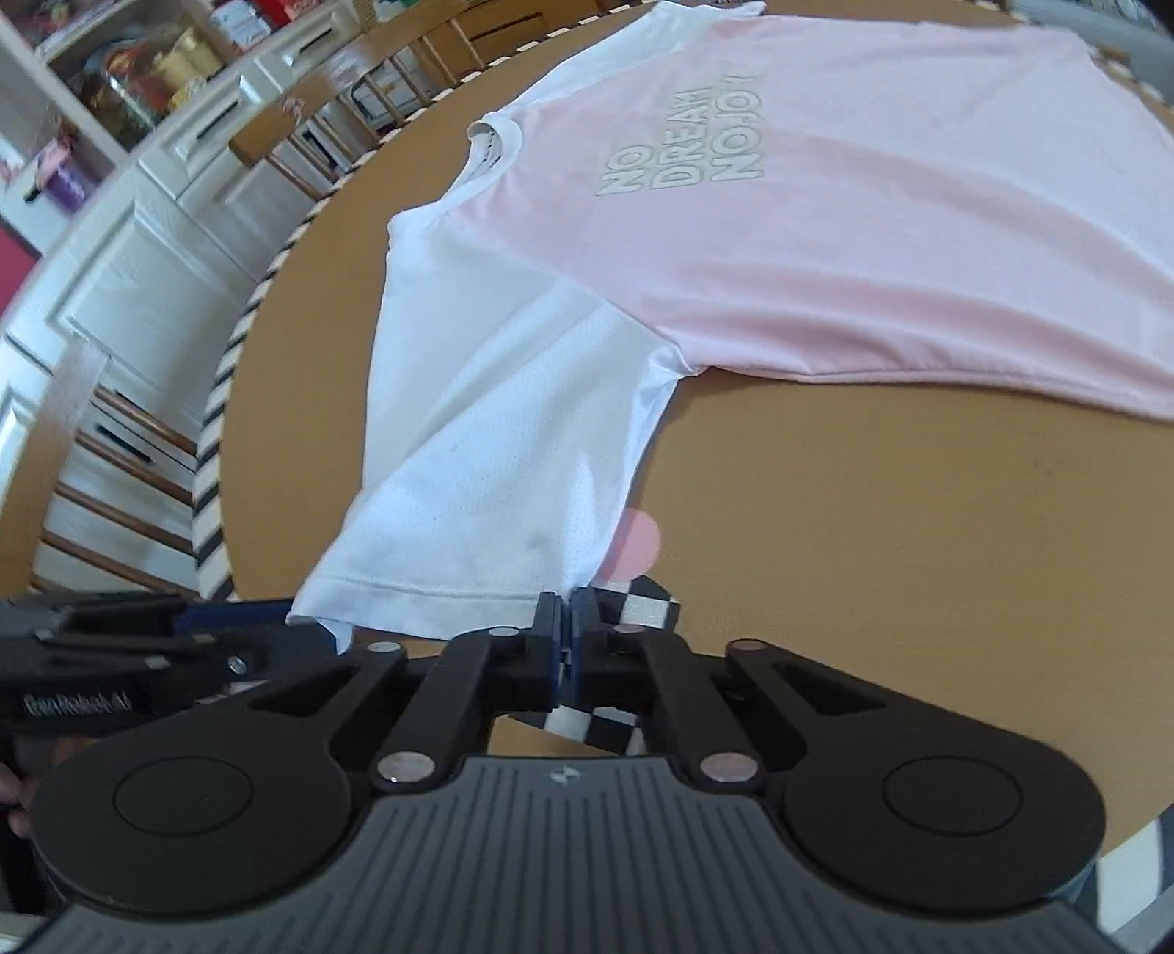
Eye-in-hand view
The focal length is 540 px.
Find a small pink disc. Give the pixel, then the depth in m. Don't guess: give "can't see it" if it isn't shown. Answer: column 635, row 547, 0.191 metres
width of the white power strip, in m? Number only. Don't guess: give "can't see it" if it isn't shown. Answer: can't see it
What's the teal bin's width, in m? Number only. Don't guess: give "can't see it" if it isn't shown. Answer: can't see it
